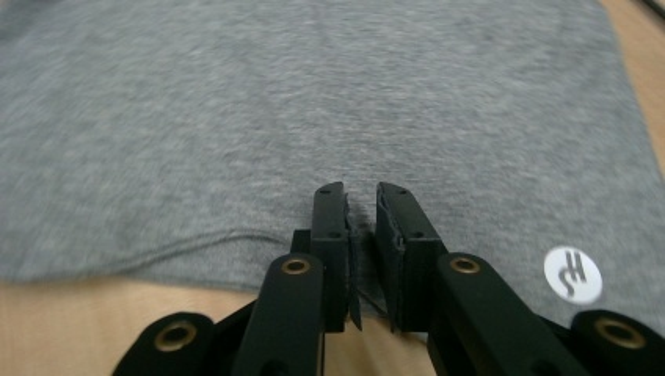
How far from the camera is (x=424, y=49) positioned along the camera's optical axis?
149 millimetres

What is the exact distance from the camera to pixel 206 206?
0.12m

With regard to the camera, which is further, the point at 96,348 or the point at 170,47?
the point at 170,47

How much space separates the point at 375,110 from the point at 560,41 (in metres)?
0.10

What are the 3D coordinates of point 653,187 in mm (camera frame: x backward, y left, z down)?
(-126, -120, 0)

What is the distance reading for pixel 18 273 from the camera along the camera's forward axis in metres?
0.11

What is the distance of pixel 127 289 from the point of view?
113mm

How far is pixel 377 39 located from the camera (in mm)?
151

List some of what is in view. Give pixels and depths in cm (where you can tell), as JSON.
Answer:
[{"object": "cloth", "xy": [314, 101], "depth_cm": 13.0}, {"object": "small round white label", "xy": [573, 274]}]

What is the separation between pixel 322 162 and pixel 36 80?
12.6 cm

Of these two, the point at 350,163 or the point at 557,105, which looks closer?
the point at 350,163

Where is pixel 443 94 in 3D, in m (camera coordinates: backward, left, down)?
(-0.139, -0.045, -0.038)

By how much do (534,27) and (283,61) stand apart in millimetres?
116

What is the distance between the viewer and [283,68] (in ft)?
0.47

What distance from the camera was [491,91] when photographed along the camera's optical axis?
0.14 meters

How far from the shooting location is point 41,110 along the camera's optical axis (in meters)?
0.13

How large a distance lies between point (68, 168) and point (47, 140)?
0.02 m
